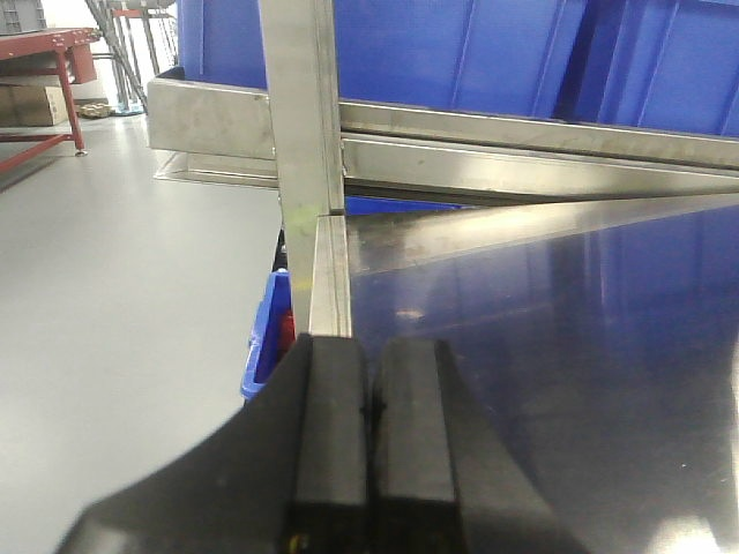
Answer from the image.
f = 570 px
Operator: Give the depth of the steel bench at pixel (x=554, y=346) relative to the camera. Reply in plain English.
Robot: Measured from the camera, the steel bench at pixel (x=554, y=346) is 358 mm away.
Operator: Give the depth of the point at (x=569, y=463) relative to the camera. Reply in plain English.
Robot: Measured from the camera, the point at (x=569, y=463) is 276 mm away.
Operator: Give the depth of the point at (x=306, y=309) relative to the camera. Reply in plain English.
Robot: Measured from the camera, the point at (x=306, y=309) is 596 mm away.
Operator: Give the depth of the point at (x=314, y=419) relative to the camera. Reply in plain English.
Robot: Measured from the camera, the point at (x=314, y=419) is 87 mm away.
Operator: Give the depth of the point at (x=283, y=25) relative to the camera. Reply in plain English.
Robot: Measured from the camera, the point at (x=283, y=25) is 501 mm away.
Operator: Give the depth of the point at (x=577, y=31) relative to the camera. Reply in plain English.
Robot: Measured from the camera, the point at (x=577, y=31) is 663 mm away.
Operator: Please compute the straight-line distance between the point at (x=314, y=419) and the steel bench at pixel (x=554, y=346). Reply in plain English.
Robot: The 3D distance between the point at (x=314, y=419) and the steel bench at pixel (x=554, y=346) comes to 303 mm.
